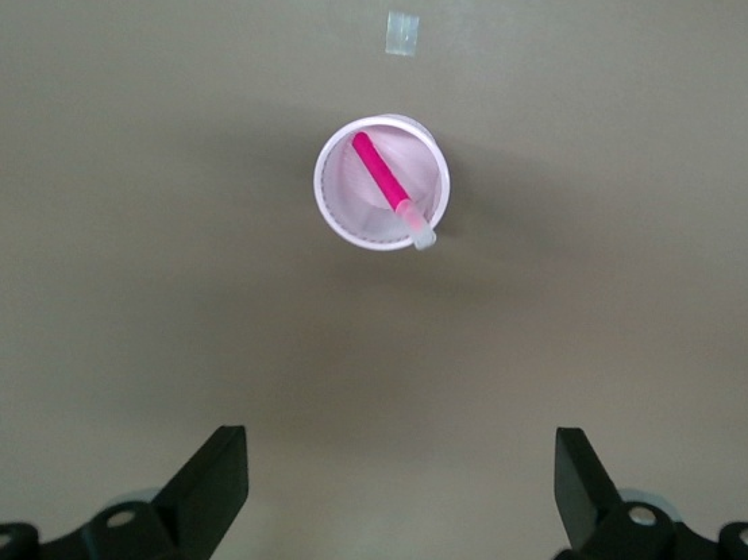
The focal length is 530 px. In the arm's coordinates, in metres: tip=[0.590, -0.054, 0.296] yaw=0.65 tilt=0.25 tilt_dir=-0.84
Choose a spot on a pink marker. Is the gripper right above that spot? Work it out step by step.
Pink marker: at (421, 232)
Spot straight below the gripper: (414, 239)
Gap right in the picture: about 0.006 m
Gap up in the picture: about 0.004 m
Picture right, in the arm's axes = (cos(yaw), sin(yaw)) = (cos(0.65), sin(0.65)) = (0.796, 0.605)
Picture up, in the arm's axes = (-sin(yaw), cos(yaw)) = (-0.605, 0.796)
Move = gap right * picture right + gap up * picture up = 0.006 * (0.796, 0.605) + 0.004 * (-0.605, 0.796) = (0.002, 0.007) m
Goal = tip + move = (0.590, -0.054) + (0.002, 0.007) = (0.592, -0.047) m
Length of the move = sqrt(0.002^2 + 0.007^2) = 0.007 m
Lined up (within 0.02 m)? 0.007 < 0.02, so yes
